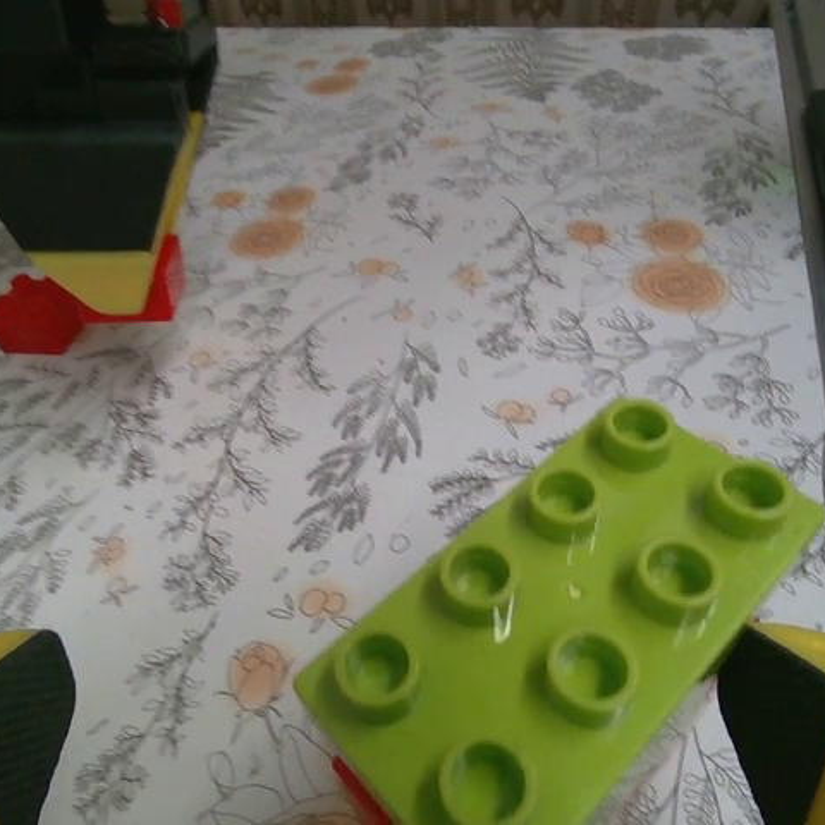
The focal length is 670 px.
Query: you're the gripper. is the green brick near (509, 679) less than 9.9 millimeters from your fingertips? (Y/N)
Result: N
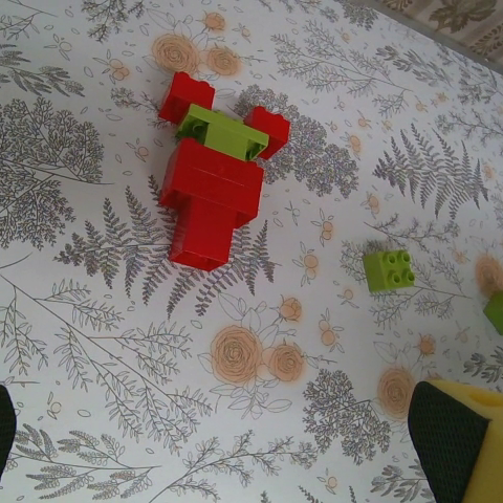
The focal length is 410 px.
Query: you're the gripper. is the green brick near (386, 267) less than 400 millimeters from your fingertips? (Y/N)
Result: Y
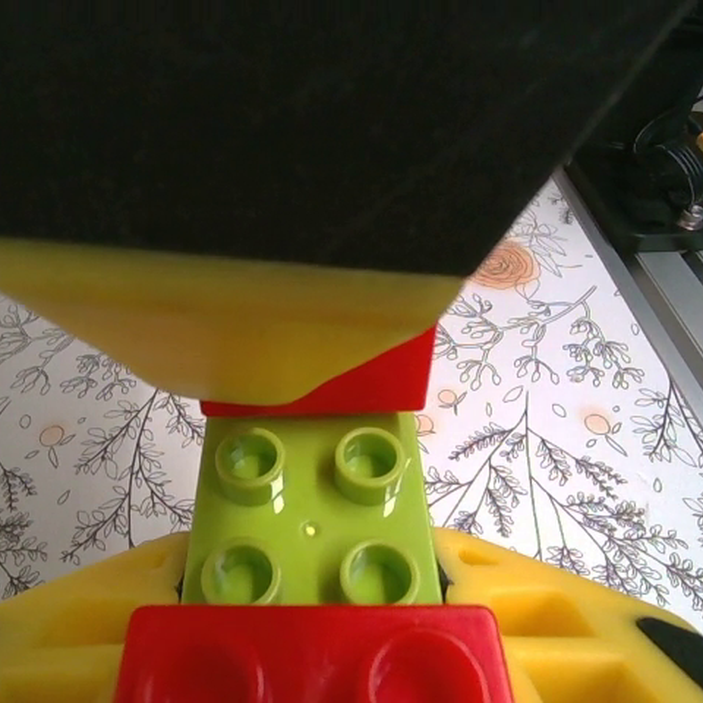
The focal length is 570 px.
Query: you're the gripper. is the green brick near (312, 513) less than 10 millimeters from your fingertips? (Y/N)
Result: N
